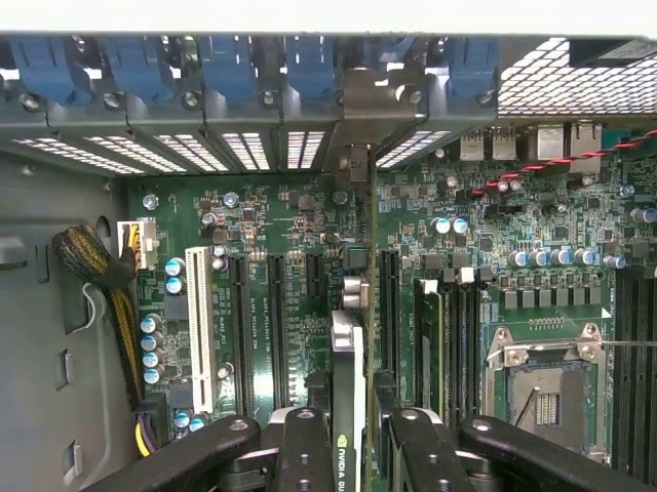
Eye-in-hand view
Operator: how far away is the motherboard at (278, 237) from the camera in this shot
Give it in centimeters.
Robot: Close to 22.2cm.
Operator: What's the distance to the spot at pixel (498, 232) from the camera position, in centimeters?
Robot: The camera is 23.3cm from the spot at pixel (498, 232).
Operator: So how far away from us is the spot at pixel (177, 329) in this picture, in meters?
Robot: 0.219m.
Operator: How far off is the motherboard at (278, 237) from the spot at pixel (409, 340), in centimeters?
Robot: That's roughly 9.4cm.
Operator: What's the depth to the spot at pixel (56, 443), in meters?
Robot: That's 0.153m.
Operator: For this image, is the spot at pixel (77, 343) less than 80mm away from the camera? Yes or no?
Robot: No.
